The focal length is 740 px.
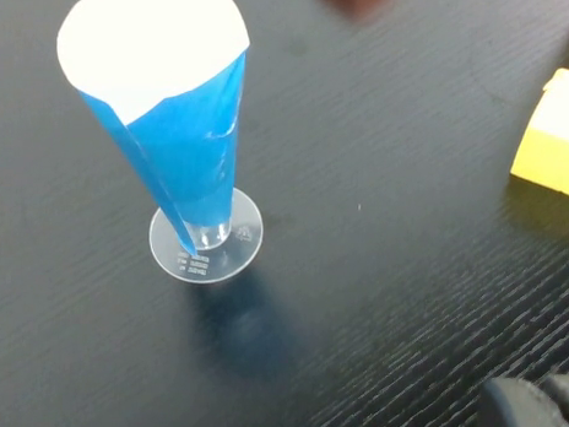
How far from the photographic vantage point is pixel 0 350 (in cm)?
31.6

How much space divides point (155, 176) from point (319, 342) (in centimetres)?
10.1

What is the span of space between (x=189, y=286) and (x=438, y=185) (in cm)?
12.4

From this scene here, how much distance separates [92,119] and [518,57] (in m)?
0.22

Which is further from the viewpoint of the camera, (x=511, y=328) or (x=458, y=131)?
(x=458, y=131)

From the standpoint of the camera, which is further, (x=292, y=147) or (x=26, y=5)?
(x=26, y=5)

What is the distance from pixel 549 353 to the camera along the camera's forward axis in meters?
0.30

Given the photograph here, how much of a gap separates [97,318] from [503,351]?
0.17 m

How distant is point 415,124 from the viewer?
1.215 feet

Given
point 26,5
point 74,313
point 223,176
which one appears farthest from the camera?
point 26,5

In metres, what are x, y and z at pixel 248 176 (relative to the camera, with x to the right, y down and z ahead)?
(-0.017, -0.018, 0.359)

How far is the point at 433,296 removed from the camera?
320 millimetres

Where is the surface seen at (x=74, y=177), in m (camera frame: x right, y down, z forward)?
(-0.103, -0.018, 0.365)

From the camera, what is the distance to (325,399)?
29.7cm

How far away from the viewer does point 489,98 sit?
376 mm

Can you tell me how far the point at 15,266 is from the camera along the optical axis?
338 mm

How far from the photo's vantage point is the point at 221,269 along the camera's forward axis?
0.33 metres

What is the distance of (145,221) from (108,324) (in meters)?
0.05

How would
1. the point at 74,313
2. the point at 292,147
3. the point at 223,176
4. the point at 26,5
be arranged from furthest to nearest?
the point at 26,5 → the point at 292,147 → the point at 74,313 → the point at 223,176

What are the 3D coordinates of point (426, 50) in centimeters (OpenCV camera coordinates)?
(7.3, -8.4, 39.6)

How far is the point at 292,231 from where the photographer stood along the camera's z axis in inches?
13.43

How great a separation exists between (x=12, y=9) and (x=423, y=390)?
0.32m

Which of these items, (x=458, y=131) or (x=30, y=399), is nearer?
(x=30, y=399)
